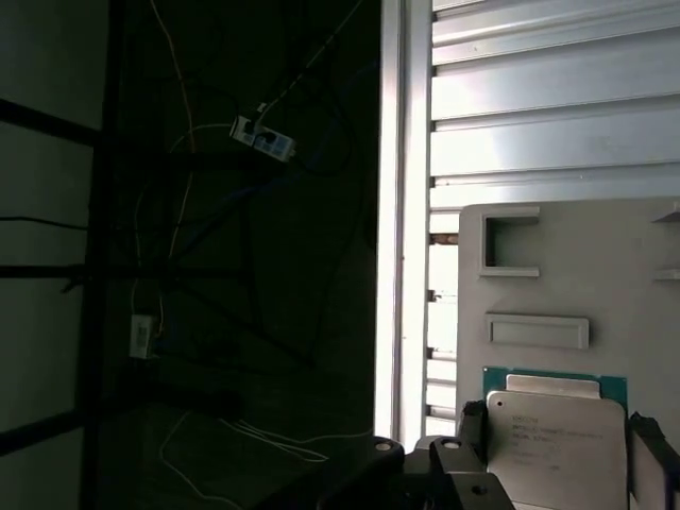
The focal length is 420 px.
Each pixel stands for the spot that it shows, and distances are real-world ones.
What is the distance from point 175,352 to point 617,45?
1.330 metres

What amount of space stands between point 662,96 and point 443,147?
0.113 metres

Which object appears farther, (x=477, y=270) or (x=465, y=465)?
(x=477, y=270)

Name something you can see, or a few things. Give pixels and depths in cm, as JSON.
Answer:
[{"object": "small square silver-topped cpu", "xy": [557, 444], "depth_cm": 14.5}, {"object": "grey plastic tray", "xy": [595, 276], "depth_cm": 21.7}]

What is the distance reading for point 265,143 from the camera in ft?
3.933

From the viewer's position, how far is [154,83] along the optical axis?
1380 millimetres

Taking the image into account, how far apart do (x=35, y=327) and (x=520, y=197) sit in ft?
4.645

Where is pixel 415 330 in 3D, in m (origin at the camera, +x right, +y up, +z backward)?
(0.046, -0.040, -0.251)

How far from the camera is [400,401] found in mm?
254

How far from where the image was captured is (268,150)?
3.916 ft

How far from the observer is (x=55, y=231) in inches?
49.36

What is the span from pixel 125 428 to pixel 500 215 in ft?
4.970

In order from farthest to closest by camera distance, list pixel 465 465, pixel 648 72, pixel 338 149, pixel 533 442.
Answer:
pixel 338 149 > pixel 648 72 > pixel 533 442 > pixel 465 465

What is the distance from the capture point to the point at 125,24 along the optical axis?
1426mm

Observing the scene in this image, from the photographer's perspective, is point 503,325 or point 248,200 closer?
point 503,325

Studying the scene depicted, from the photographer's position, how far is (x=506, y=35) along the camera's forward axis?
0.804 ft

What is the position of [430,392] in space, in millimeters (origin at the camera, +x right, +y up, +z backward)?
(56, -78, -253)

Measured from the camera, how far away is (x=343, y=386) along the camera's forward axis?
1090mm
